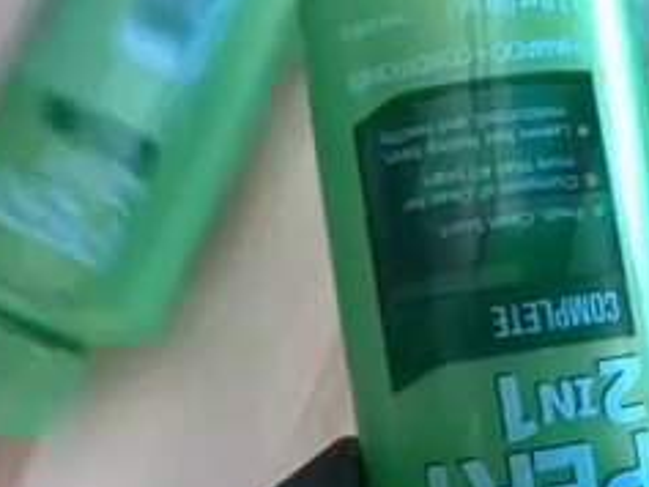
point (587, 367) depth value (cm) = 8.5
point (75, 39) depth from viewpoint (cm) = 13.7
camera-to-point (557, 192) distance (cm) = 8.9
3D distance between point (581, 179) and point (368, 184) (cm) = 2.2
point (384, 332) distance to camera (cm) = 9.2
